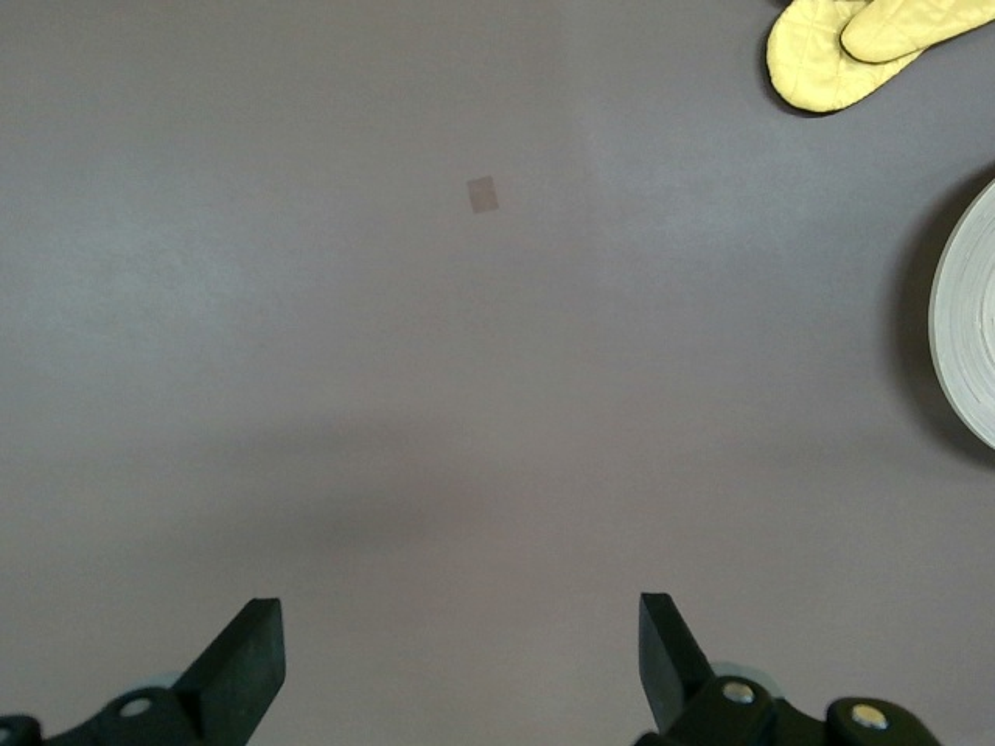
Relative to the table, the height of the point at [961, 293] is 4 centimeters.
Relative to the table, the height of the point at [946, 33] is 2 centimeters.
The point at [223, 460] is 0 centimeters above the table.
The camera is 56 centimeters above the table.
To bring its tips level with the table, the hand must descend 41 centimeters.
